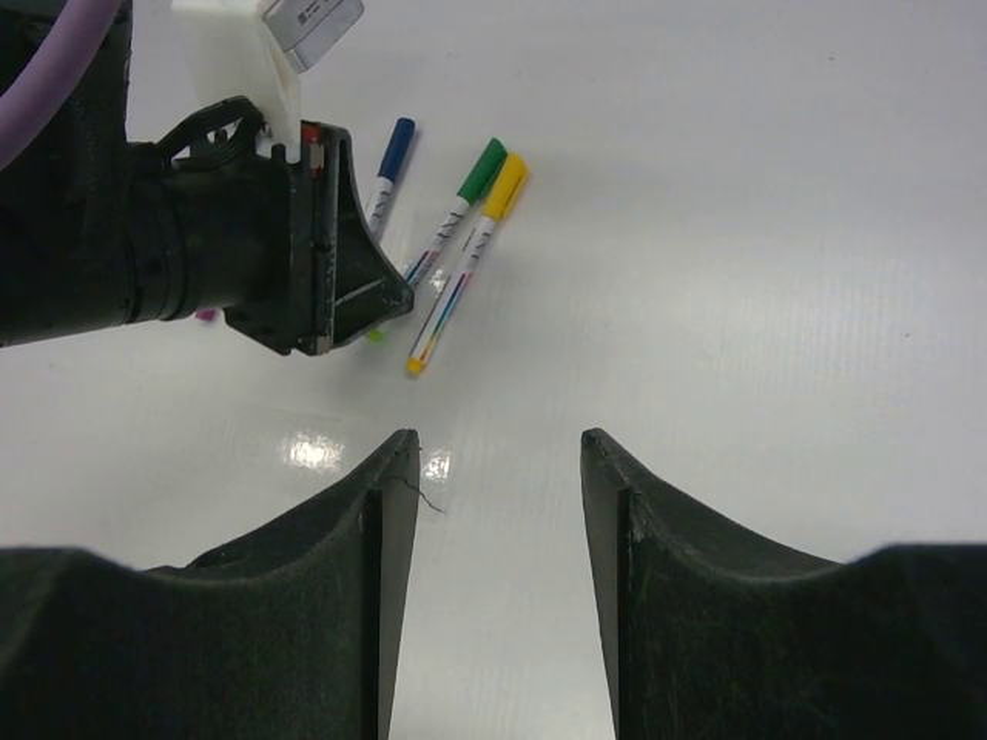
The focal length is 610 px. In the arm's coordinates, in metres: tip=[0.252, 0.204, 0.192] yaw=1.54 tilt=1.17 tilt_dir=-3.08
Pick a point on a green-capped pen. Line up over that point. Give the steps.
Green-capped pen: pixel (455, 208)
Where the gripper would land: (579, 494)
Offset right in the picture ≈ -0.066 m
Offset up in the picture ≈ 0.169 m
Picture right, in the arm's axes = (cos(yaw), sin(yaw)) = (cos(1.54), sin(1.54)) = (0.031, 1.000)
Picture up, in the arm's axes = (-sin(yaw), cos(yaw)) = (-1.000, 0.031)
Move = offset right · picture right + offset up · picture up = -0.066 · (0.031, 1.000) + 0.169 · (-1.000, 0.031) = (-0.171, -0.061) m
New position = tip + move = (0.252, 0.204) + (-0.171, -0.061) = (0.081, 0.143) m
Distance to move = √((-0.171)² + (-0.061)²) = 0.182 m
Already lined up (within 0.02 m)? 0.182 ≥ 0.02, so no
